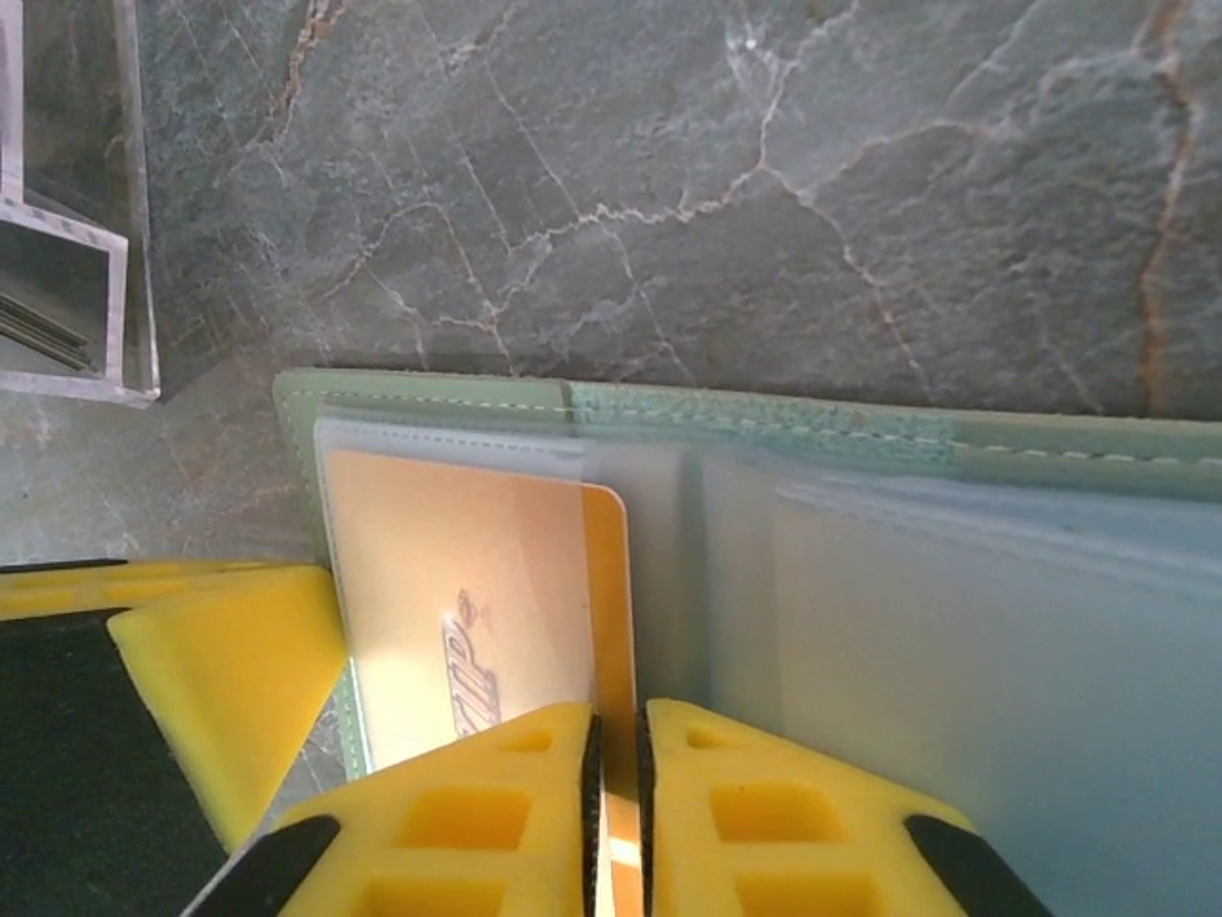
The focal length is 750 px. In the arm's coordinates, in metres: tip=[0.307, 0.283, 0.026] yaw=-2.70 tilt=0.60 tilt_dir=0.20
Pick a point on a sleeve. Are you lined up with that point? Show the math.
Sleeve: pixel (608, 595)
Where the gripper would land, going straight down: (621, 733)
Error right in the picture: about -0.003 m
Error up in the picture: about 0.018 m
Picture right, in the arm's axes = (cos(yaw), sin(yaw)) = (cos(-2.70), sin(-2.70)) = (-0.904, -0.427)
Picture up, in the arm's axes = (-sin(yaw), cos(yaw)) = (0.427, -0.904)
Move = error right * picture right + error up * picture up = -0.003 * (-0.904, -0.427) + 0.018 * (0.427, -0.904) = (0.010, -0.015) m
New position = tip + move = (0.307, 0.283) + (0.010, -0.015) = (0.317, 0.268) m
Distance to move = sqrt(0.010^2 + (-0.015)^2) = 0.018 m
Lined up (within 0.02 m)? 0.018 < 0.02, so yes
